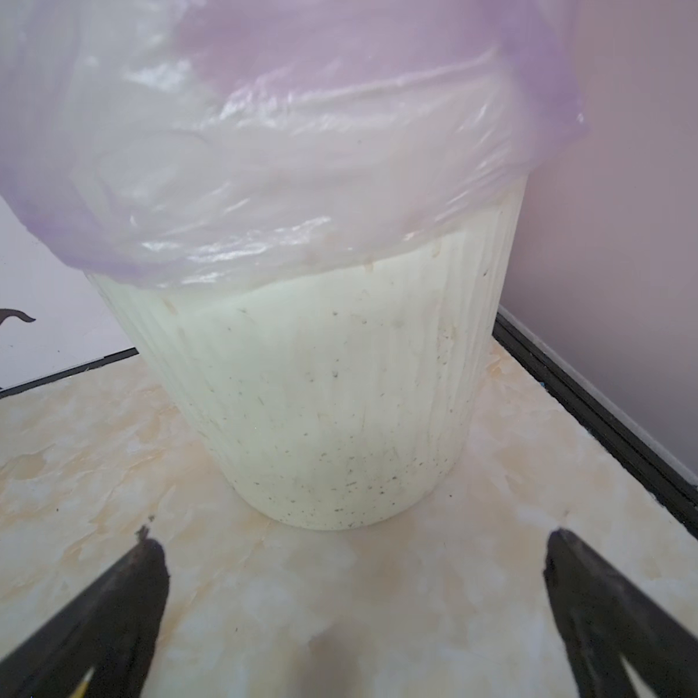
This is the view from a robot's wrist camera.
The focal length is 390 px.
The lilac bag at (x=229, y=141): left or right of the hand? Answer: left
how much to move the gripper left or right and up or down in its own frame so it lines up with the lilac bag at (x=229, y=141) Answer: left: 1.1 in; up: 3.3 in
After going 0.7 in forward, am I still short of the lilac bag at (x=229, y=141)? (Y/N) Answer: Y
